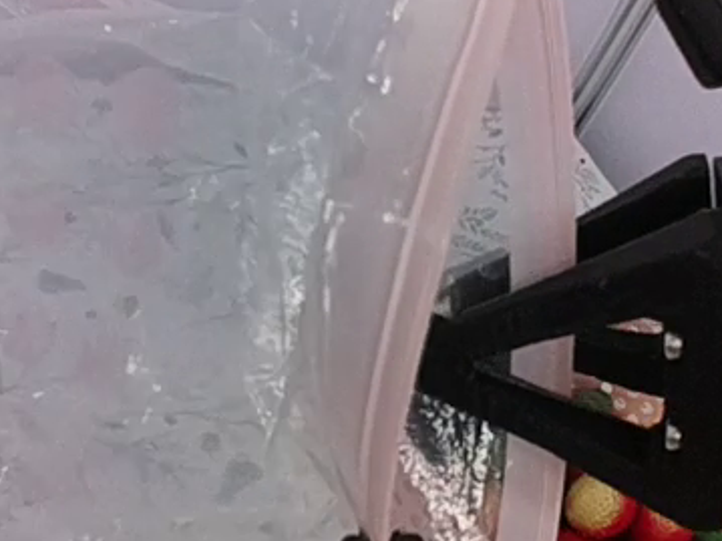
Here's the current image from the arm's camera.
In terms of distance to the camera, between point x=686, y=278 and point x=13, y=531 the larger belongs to point x=13, y=531.
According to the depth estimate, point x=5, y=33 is 47.2 cm from the camera.
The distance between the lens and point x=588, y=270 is 13.6 cm.
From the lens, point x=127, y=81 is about 51.8 cm away.
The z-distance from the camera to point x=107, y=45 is 51.1 cm.
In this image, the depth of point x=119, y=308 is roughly 39.8 cm.
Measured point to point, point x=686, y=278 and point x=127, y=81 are 49.7 cm apart.
